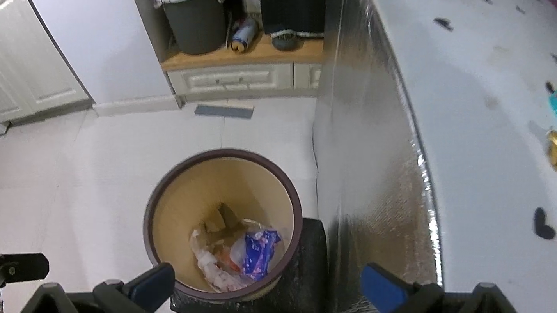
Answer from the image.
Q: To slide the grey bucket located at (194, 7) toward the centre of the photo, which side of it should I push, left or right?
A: left
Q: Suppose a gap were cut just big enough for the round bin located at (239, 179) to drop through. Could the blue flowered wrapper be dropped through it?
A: yes
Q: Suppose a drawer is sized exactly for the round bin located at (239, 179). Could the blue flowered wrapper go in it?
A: yes
